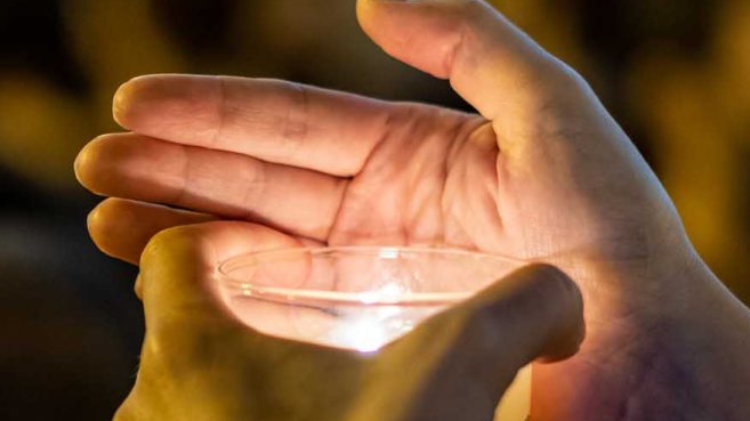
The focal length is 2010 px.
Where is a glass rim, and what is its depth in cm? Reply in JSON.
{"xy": [352, 296], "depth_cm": 44.6}
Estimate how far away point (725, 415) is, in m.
0.536
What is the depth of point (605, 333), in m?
0.534
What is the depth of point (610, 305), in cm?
52.9
